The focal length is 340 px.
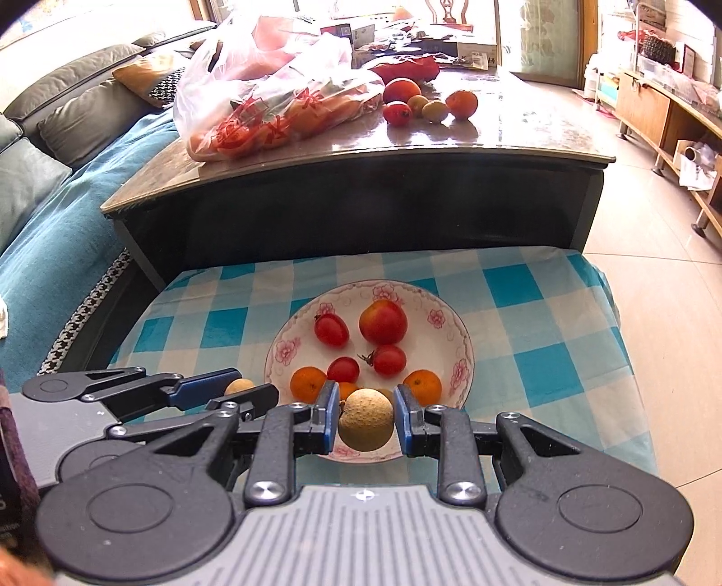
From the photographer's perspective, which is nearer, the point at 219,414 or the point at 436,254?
the point at 219,414

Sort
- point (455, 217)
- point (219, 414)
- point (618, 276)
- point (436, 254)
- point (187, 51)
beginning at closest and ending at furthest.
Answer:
point (219, 414), point (455, 217), point (436, 254), point (618, 276), point (187, 51)

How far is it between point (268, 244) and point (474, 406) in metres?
0.306

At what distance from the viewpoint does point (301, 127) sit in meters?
0.317

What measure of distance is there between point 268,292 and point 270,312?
0.033 metres

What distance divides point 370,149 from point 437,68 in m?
0.289

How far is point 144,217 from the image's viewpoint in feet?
1.245

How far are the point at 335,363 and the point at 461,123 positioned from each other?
0.279 m

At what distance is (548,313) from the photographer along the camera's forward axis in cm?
31.0

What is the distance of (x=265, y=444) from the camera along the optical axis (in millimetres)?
74

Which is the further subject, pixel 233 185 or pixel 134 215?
pixel 134 215

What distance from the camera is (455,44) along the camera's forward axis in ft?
1.926

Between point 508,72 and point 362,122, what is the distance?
0.447m

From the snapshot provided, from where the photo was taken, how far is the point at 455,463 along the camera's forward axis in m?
0.067

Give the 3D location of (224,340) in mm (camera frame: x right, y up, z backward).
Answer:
(-163, -31, -364)

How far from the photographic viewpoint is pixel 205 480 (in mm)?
55

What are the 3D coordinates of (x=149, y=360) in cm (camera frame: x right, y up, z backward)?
(-27.0, -5.9, -35.6)

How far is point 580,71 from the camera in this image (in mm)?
1640

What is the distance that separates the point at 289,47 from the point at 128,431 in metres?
0.520

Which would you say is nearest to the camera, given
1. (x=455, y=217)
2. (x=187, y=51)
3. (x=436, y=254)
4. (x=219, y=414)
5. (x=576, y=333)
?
(x=219, y=414)

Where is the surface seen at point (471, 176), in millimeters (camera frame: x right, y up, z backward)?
(107, 138, -306)

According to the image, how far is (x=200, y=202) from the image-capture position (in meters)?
0.356

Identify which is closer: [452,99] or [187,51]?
[452,99]
